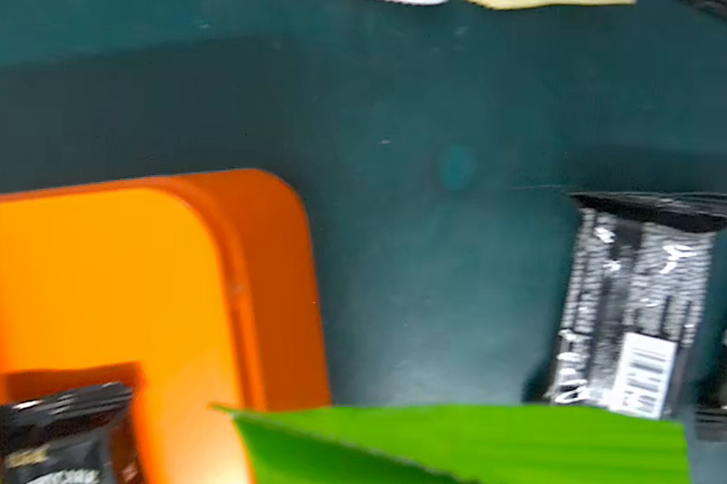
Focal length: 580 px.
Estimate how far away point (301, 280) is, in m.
0.195
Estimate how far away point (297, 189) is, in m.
0.209
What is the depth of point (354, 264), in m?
0.208
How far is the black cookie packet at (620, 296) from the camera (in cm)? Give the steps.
Actual size ≈ 4.1 cm
Endpoints: (567, 289), (703, 309)
Size in pixels = sqrt((703 - 567)^2 + (309 - 289)^2) = 137 px
Depth = focal length * actual size / size in pixels = 580 * 4.1 / 137 = 17.4 cm
